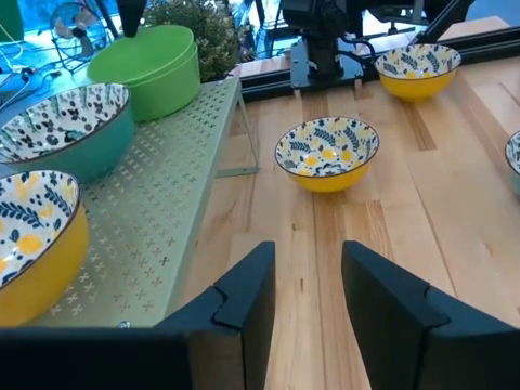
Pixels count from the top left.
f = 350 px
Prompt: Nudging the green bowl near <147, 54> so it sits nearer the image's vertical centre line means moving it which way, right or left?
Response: Right

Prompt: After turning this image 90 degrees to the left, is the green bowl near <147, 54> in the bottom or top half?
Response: Bottom

